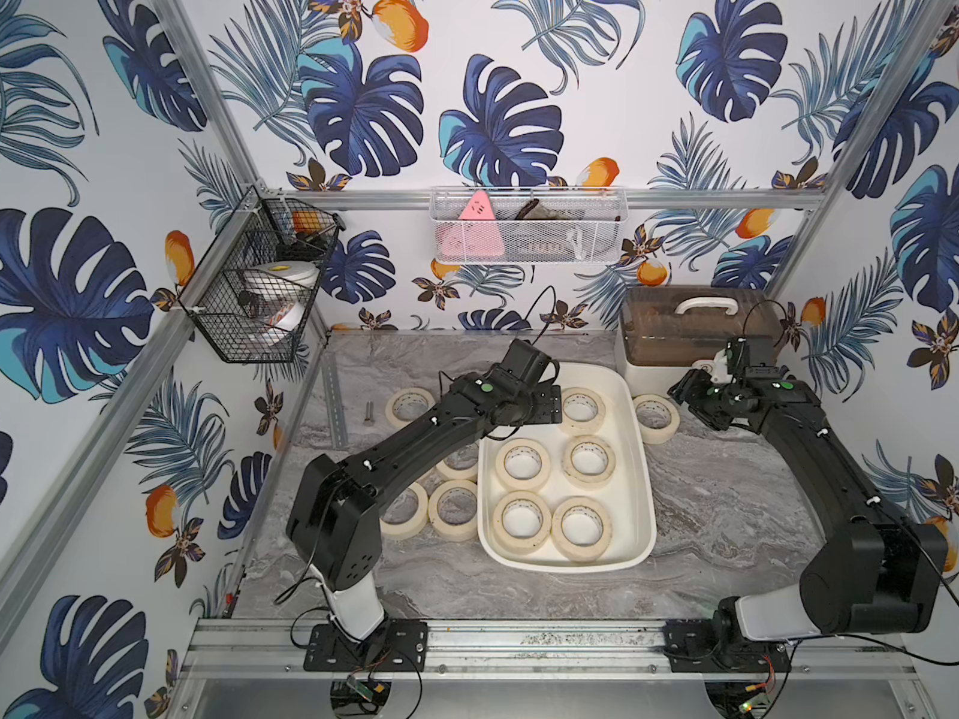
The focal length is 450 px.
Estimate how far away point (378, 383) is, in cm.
112.7
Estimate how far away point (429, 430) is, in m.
0.537
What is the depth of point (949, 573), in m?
0.682
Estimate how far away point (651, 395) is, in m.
1.052
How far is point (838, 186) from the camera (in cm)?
91.3
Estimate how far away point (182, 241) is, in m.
0.755
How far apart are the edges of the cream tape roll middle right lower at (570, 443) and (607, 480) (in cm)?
11.1
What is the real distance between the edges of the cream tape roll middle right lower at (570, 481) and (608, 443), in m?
0.120
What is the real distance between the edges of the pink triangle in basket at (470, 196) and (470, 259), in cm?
12.4
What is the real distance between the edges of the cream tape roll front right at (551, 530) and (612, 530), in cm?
11.8
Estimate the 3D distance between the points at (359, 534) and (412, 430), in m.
0.132
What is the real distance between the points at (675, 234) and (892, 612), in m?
0.823
